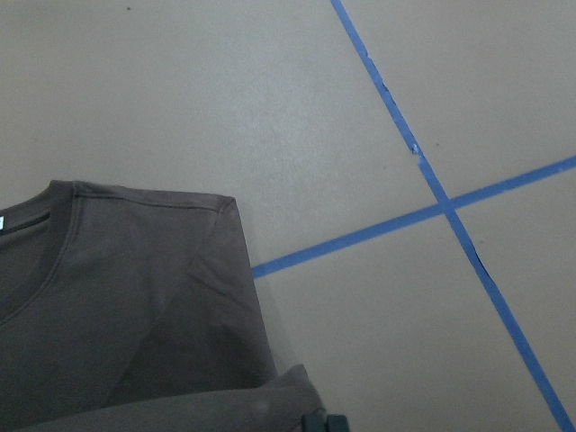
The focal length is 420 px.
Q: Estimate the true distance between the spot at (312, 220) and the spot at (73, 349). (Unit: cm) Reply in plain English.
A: The spot at (73, 349) lies at a distance from the spot at (312, 220) of about 20.4 cm.
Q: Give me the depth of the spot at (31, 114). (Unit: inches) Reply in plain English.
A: In camera coordinates, the spot at (31, 114) has a depth of 15.2 in.
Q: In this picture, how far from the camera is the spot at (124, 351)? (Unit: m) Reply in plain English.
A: From where the picture was taken, the spot at (124, 351) is about 0.301 m away.
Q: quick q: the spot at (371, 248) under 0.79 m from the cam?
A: yes
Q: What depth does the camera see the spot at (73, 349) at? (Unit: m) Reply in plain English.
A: Seen from the camera, the spot at (73, 349) lies at a depth of 0.302 m.
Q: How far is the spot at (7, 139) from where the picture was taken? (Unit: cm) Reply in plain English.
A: The spot at (7, 139) sits 37.5 cm from the camera.
